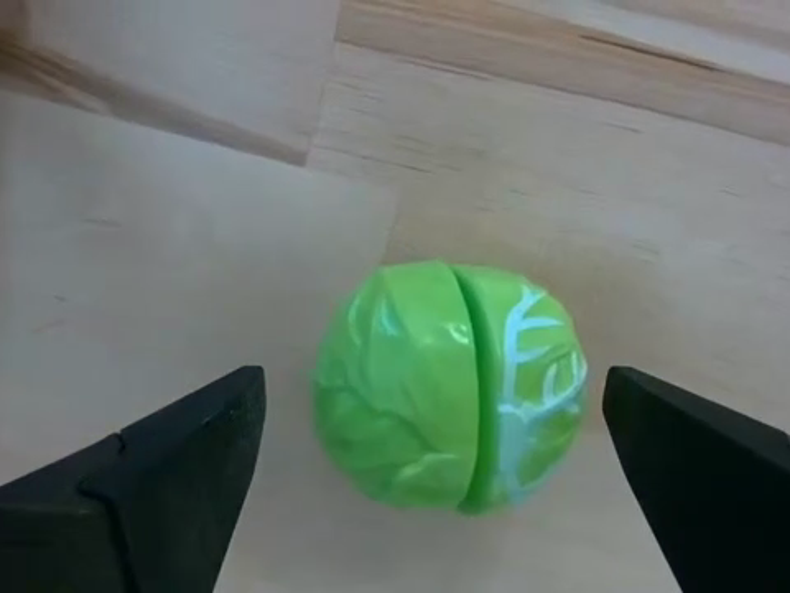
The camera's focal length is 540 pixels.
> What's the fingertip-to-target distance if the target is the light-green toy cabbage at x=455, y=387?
1.7 cm
